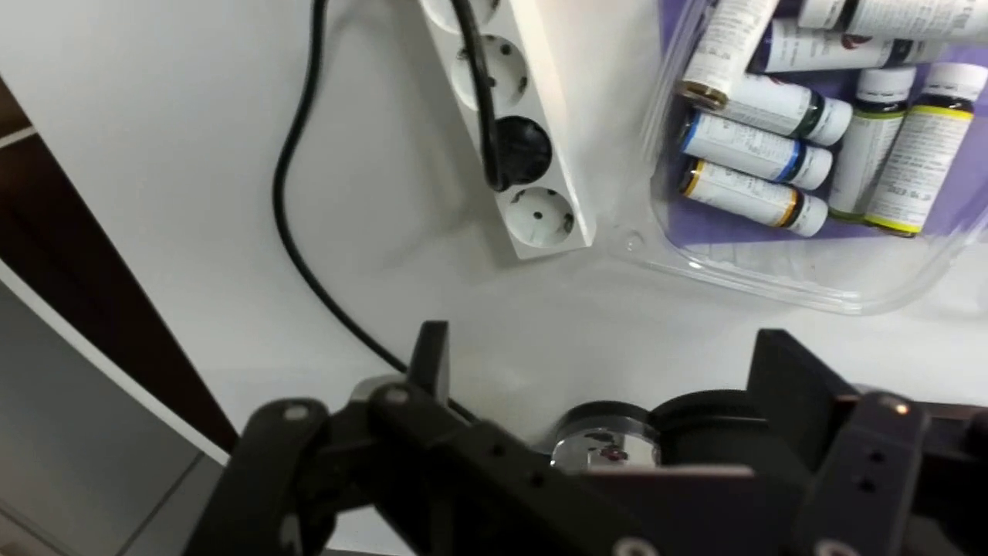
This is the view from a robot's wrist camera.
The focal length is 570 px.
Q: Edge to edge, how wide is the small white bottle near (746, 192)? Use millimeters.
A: around 22mm
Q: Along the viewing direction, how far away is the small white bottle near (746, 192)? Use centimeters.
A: around 30.4cm
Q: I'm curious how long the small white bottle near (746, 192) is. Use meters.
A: around 0.077m
